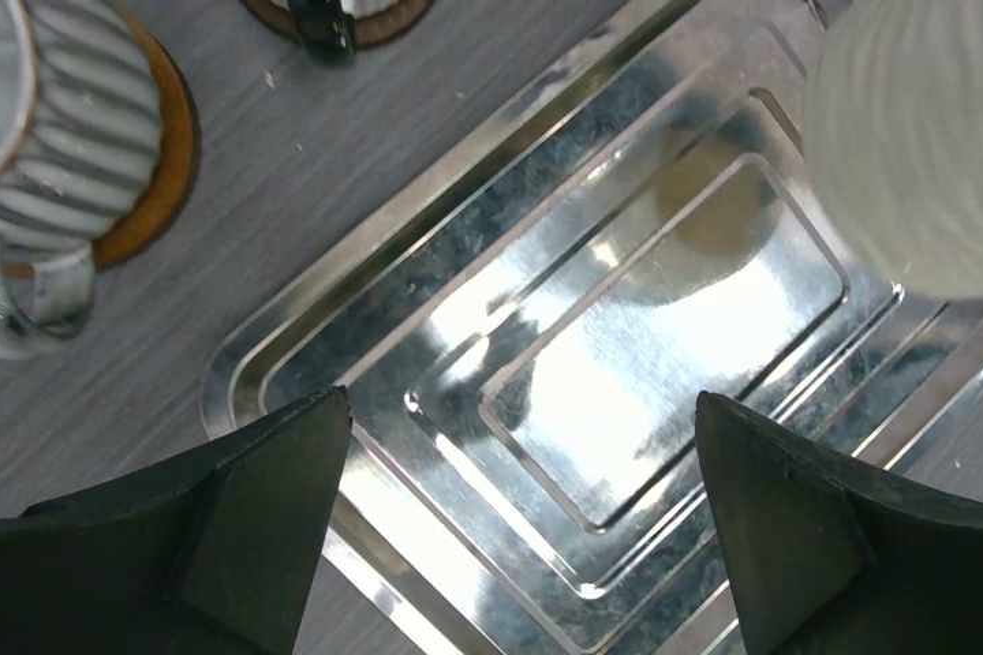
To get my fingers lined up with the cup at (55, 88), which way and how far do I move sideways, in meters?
left by 0.121 m
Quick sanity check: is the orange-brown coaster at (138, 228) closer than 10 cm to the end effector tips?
no
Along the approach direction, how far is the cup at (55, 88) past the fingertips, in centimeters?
6.3 cm
